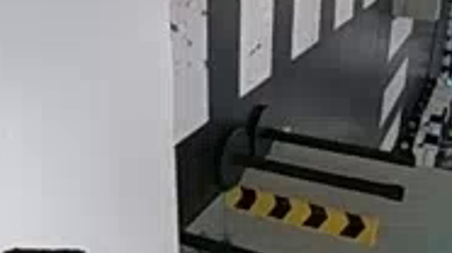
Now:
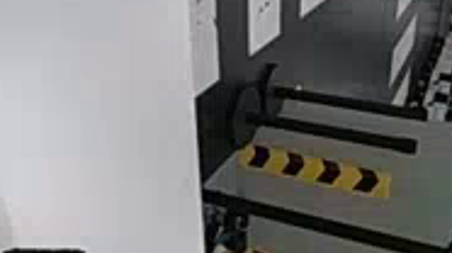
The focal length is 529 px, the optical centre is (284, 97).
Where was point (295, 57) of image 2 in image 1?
[285, 98]
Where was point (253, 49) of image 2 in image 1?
[244, 90]
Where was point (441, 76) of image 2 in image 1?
[431, 118]
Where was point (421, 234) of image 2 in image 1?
out of view
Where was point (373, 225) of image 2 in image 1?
out of view
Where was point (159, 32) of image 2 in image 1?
[141, 96]
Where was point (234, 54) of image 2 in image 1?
[224, 95]
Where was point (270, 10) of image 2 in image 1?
[262, 52]
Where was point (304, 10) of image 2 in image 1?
[296, 53]
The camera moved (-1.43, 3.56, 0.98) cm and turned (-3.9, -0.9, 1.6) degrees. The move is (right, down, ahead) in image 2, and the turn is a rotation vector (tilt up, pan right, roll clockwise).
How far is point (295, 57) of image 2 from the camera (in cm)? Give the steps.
In image 1: (285, 98)
Lens distortion: small
With the camera's turn undone = (285, 98) rotated by (3.9, 0.9, -1.6) degrees = (293, 62)
Shift in y = 62 − 57 = 5 px, too small to triangulate
Depth by eye ≈ 337.1 cm
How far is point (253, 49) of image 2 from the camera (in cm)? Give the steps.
In image 1: (244, 90)
Lens distortion: small
With the camera's turn undone = (244, 90) rotated by (3.9, 0.9, -1.6) degrees = (252, 55)
Shift in y = 55 − 49 = 6 px, too small to triangulate
Depth by eye ≈ 275.1 cm
